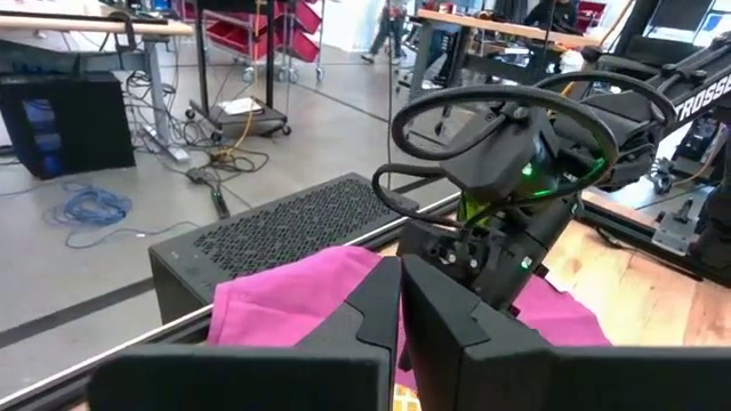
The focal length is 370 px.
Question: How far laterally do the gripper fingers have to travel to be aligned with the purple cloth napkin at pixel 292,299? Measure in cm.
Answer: Left 9.8 centimeters

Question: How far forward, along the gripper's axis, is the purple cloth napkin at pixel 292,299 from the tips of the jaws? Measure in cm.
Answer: 26.7 centimeters

